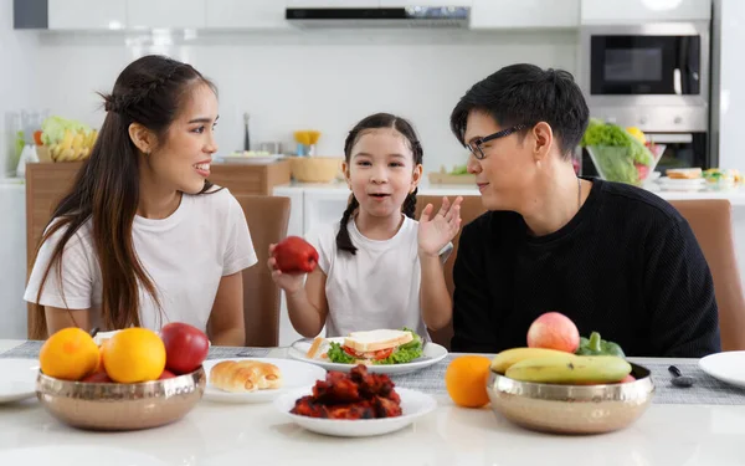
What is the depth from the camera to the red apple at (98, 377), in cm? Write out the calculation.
Opposite edges: (81, 381), (112, 381)
Actual span parallel to the image plane ≈ 3.7 cm
Span in pixels = 112 − 81 = 31 px
Focal length ≈ 940 px
Distance = focal length × actual span ÷ span in pixels = 940 × 3.7 ÷ 31 = 112.2 cm
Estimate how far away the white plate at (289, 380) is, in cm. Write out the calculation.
Opposite edges: (206, 378), (324, 378)
Actual span parallel to the image plane ≈ 17.6 cm
Span in pixels = 324 − 206 = 118 px
Distance = focal length × actual span ÷ span in pixels = 940 × 17.6 ÷ 118 = 140.2 cm
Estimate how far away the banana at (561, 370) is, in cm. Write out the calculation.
Opposite edges: (509, 367), (631, 372)
Actual span parallel to the image plane ≈ 14.6 cm
Span in pixels = √((631 − 509)² + (372 − 367)²) = 122 px
Distance = focal length × actual span ÷ span in pixels = 940 × 14.6 ÷ 122 = 112.5 cm
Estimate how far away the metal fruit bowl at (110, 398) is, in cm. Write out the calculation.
Opposite edges: (37, 397), (203, 393)
Actual span parallel to the image plane ≈ 20.0 cm
Span in pixels = √((203 − 37)² + (397 − 393)²) = 166 px
Distance = focal length × actual span ÷ span in pixels = 940 × 20.0 ÷ 166 = 113.3 cm
